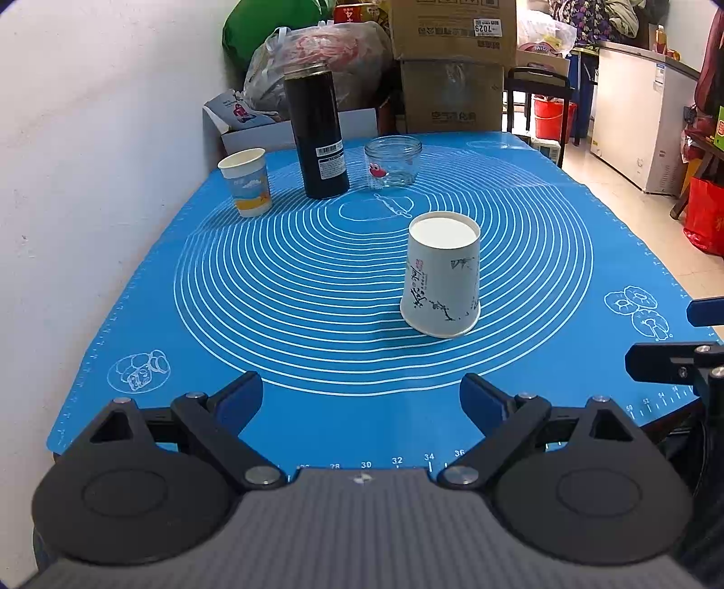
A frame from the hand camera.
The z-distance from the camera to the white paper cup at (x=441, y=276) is 22.8 centimeters.
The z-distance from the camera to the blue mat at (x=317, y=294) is 31.6 centimeters.
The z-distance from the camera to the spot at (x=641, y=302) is 25.3 centimeters.
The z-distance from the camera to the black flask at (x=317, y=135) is 40.9 centimeters.
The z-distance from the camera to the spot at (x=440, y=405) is 21.6 centimeters.
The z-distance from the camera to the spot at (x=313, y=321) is 29.0 centimeters.
